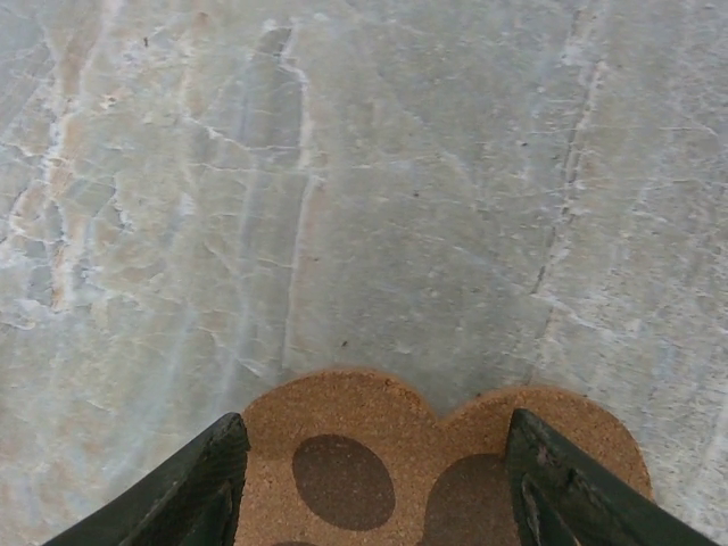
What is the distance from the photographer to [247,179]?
109 millimetres

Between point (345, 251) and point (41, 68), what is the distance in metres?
0.093

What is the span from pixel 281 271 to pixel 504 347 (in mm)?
56

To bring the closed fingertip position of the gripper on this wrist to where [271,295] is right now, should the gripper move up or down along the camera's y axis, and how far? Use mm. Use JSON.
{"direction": "up", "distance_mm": 29}

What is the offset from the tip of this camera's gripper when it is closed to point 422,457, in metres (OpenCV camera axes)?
(0.010, 0.006, 0.003)

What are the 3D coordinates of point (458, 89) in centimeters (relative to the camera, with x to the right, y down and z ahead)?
(2.1, -4.4, 10.5)

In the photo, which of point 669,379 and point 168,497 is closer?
point 168,497

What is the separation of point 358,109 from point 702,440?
110 millimetres

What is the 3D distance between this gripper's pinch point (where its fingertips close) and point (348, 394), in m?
0.011

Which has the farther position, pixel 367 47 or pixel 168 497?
pixel 367 47

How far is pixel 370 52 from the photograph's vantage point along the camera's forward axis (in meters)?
0.107

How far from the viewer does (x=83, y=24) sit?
0.113 m

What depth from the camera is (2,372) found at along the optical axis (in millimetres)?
114

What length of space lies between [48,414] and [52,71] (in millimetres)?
89

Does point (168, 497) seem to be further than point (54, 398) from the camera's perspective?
No

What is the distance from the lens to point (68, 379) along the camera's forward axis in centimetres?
11.3

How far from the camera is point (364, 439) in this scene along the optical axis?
98 millimetres

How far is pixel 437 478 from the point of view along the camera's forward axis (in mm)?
98

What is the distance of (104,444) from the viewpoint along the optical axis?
112mm

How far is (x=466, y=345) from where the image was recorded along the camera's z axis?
104 millimetres

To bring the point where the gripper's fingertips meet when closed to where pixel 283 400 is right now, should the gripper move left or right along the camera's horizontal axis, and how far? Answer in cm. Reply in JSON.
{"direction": "left", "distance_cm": 2.1}

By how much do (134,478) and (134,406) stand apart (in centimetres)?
1.8

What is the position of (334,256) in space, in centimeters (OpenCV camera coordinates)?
(-0.8, -0.4, 10.7)

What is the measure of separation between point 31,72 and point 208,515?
0.388 ft

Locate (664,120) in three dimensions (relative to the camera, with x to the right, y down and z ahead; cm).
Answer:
(6.8, -3.5, 10.1)
